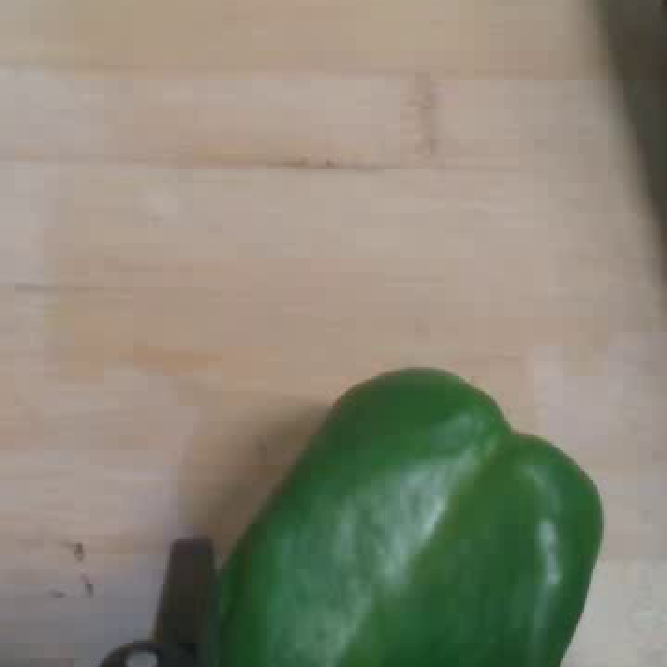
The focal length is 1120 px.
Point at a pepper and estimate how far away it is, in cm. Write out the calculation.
Pixel: (406, 584)
Edges: (273, 495), (568, 643)
Span in pixels = √((568 - 273)² + (643 - 495)²) = 330 px
True span ≈ 6.1 cm
Distance from the camera = focal length × true span / span in pixels = 1120 × 6.1 / 330 = 20.7 cm
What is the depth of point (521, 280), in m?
0.275
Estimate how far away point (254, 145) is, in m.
0.278
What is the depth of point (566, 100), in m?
0.282
